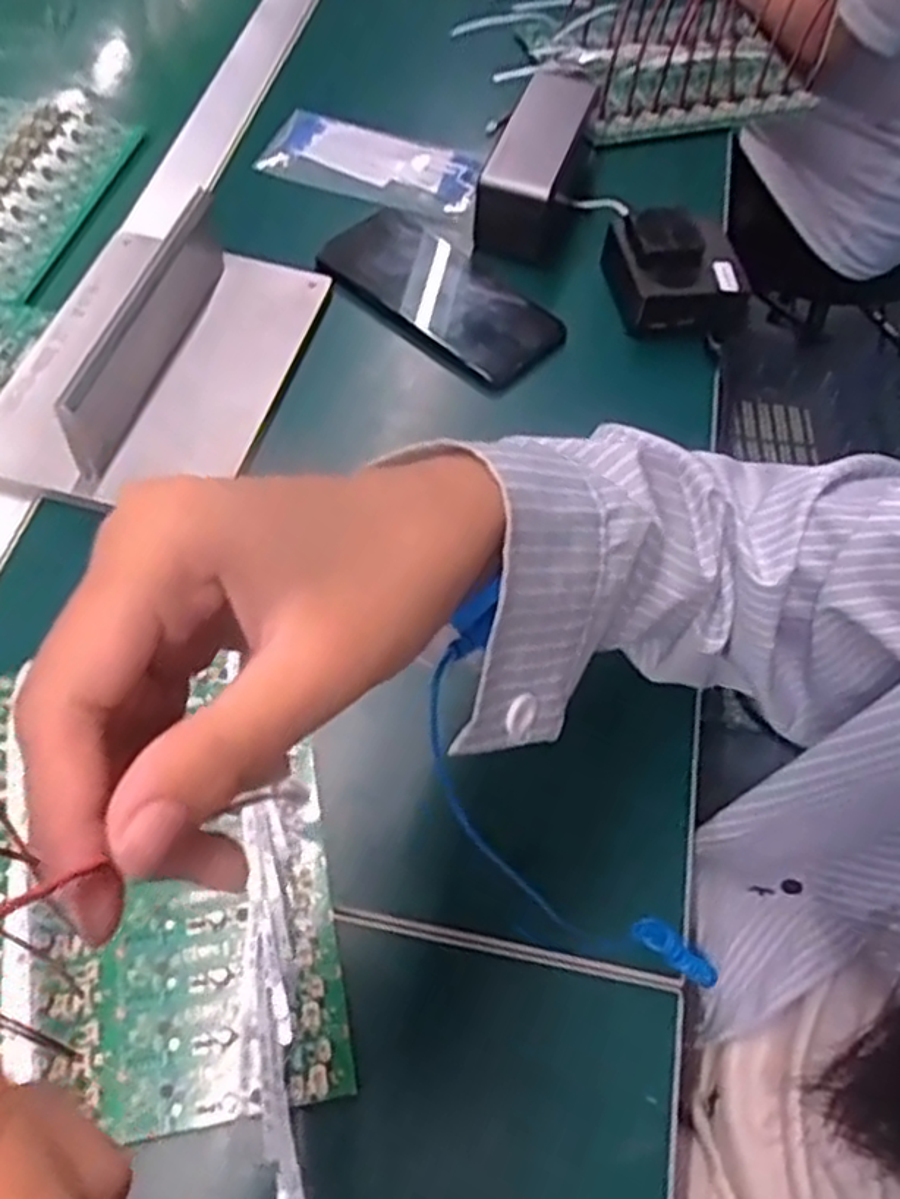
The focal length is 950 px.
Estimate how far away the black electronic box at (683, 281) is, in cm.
58.6
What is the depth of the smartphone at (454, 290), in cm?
58.1
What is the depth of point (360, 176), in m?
0.641
